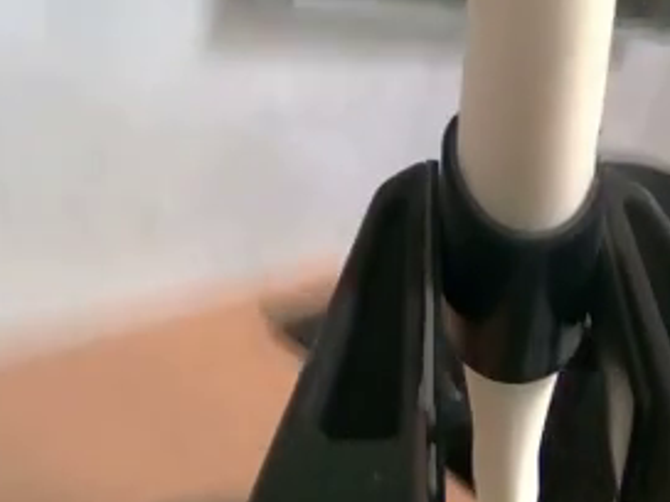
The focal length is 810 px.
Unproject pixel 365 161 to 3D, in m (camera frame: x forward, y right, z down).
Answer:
(0.974, 0.039, -0.109)

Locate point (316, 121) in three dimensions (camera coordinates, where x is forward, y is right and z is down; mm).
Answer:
(877, -17, -140)

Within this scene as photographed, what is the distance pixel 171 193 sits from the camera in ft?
2.570

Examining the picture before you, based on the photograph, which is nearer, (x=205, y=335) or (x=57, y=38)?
(x=57, y=38)

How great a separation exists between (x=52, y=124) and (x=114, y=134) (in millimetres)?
56

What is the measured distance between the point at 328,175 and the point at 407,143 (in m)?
0.133

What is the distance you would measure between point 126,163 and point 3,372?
206 mm

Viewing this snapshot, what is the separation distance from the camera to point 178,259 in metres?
0.834

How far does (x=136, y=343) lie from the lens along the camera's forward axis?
815 millimetres

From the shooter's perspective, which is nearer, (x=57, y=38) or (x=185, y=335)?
(x=57, y=38)

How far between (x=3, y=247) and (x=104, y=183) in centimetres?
9.5

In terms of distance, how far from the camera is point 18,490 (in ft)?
2.025

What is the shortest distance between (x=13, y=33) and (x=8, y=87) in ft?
0.135

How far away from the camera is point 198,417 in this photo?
73.6 centimetres

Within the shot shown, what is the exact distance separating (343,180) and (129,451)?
417mm

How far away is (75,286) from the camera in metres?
0.758

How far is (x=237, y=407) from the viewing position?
75.8cm

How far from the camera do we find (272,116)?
824 millimetres

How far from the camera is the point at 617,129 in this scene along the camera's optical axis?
1.271m

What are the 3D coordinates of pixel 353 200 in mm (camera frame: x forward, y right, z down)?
(994, 25, -62)
